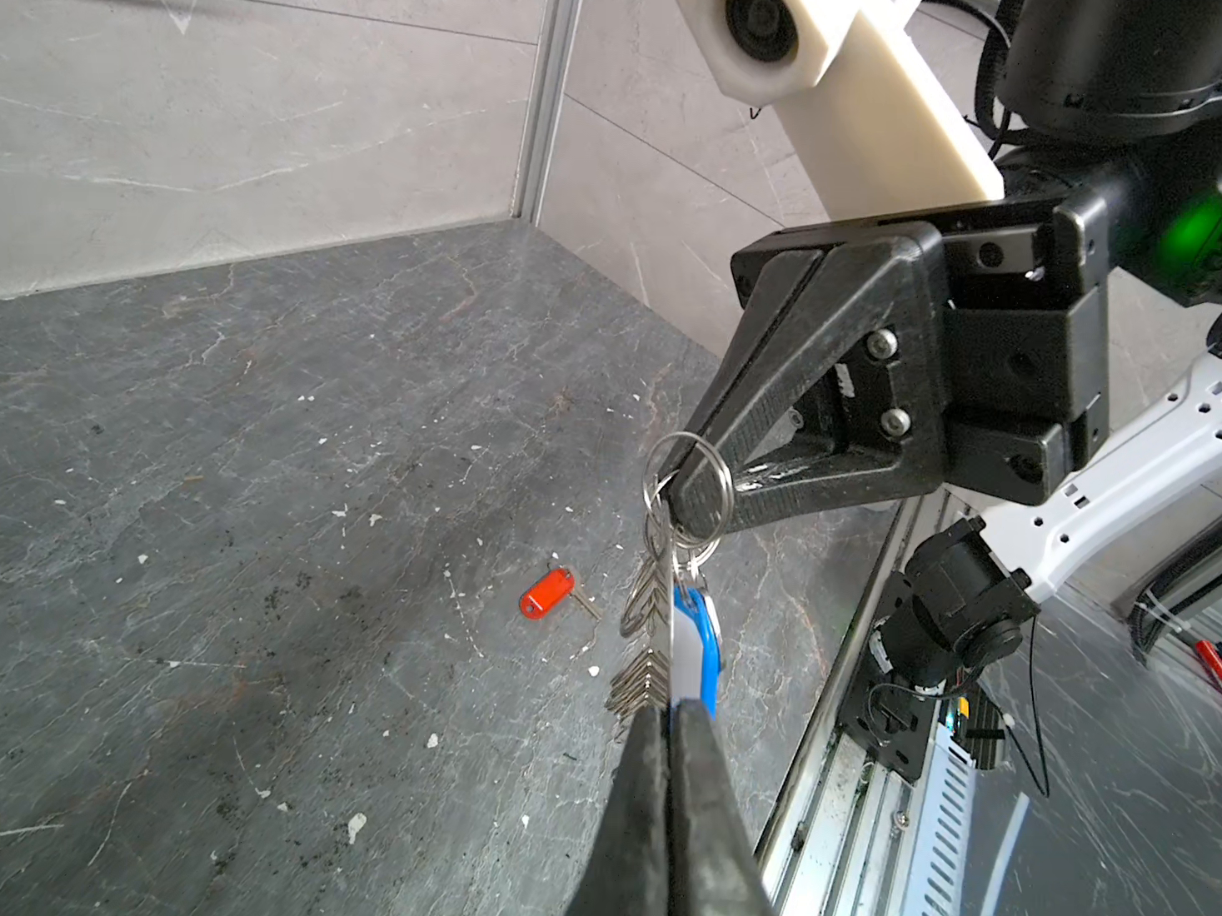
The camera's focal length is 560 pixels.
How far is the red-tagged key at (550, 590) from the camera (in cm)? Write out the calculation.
Physical size ≈ 4.7 cm
Opposite edges: (523, 614), (571, 573)
Size in pixels = sqrt((571 - 523)^2 + (614 - 573)^2) = 63 px
Depth = focal length * physical size / size in pixels = 560 * 4.7 / 63 = 41.8 cm
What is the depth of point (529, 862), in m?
0.318
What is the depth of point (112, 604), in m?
0.336
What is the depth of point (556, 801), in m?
0.344
